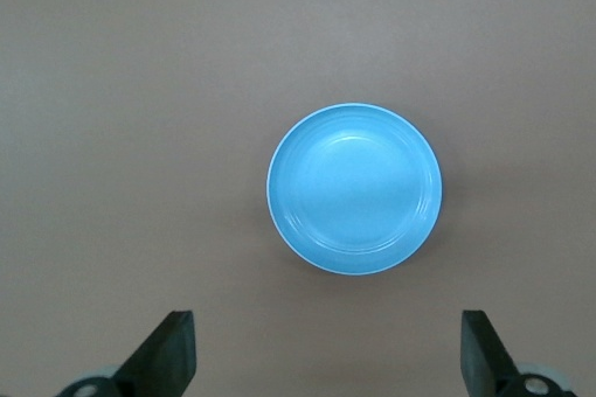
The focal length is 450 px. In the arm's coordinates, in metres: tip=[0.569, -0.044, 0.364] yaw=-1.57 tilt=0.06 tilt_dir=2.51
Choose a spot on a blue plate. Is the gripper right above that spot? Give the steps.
Blue plate: pixel (355, 185)
Where the gripper would land: (359, 161)
Gap right in the image ~ -0.005 m
Gap up in the image ~ -0.028 m
Image right, in the arm's axes = (cos(yaw), sin(yaw)) = (cos(-1.57), sin(-1.57)) = (0.001, -1.000)
Image up, in the arm's axes = (-sin(yaw), cos(yaw)) = (1.000, 0.001)
Move = gap right * image right + gap up * image up = -0.005 * (0.001, -1.000) + (-0.028) * (1.000, 0.001) = (-0.028, 0.005) m
Target = tip + move = (0.569, -0.044) + (-0.028, 0.005) = (0.541, -0.039) m
Distance to move = sqrt((-0.028)**2 + 0.005**2) = 0.028 m
Lined up (within 0.02 m)? 0.028 >= 0.02, so no
